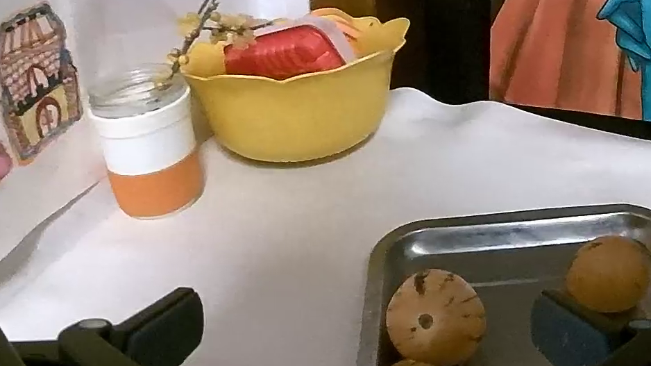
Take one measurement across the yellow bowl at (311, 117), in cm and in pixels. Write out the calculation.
Actual span: about 16.4 cm
Edge pixels: (206, 116), (391, 64)
Span in pixels = sqrt((391 - 206)^2 + (116 - 64)^2) = 192 px
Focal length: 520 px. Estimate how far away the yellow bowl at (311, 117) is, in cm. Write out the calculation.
Depth = focal length * actual span / span in pixels = 520 * 16.4 / 192 = 44.4 cm
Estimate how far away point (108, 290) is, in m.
0.314
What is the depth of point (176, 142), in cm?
37.6
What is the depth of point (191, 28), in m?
0.355
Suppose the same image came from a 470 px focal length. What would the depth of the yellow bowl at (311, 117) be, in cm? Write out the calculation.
Depth = focal length * actual span / span in pixels = 470 * 16.4 / 192 = 40.1 cm
